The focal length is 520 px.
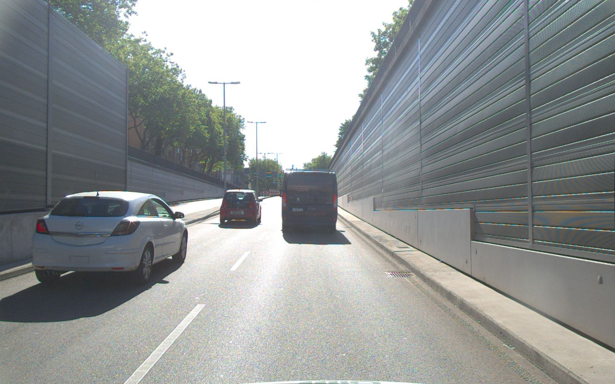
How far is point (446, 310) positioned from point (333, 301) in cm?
155

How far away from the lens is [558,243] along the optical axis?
227 inches

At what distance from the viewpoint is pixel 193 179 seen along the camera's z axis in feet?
215

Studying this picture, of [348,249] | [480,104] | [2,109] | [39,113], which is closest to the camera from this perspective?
[480,104]

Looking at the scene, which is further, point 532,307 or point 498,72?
point 498,72

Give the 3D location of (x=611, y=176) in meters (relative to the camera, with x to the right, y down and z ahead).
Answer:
(2.75, -0.11, 4.76)

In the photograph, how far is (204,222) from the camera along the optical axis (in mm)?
23893

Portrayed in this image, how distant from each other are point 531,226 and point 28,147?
9.40 metres

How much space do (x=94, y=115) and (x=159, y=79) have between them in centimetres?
5198

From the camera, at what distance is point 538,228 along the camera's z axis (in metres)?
6.26

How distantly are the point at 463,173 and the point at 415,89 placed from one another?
14.7ft

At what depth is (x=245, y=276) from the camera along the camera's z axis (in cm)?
929

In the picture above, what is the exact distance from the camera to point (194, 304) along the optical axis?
22.8ft

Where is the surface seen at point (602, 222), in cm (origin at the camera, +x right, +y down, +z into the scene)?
(275, 31, 490)

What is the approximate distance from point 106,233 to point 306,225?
1113 cm

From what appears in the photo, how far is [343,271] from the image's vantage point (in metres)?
9.95

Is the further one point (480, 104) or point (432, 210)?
point (432, 210)

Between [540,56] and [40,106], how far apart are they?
9644 mm

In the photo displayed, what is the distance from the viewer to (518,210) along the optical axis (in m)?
6.87

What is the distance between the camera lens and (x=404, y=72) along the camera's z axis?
47.7 ft

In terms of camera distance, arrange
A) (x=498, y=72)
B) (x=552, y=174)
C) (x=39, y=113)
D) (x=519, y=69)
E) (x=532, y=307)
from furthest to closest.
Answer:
(x=39, y=113), (x=498, y=72), (x=519, y=69), (x=532, y=307), (x=552, y=174)

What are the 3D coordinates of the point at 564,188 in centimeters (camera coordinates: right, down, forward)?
(276, 0, 565)
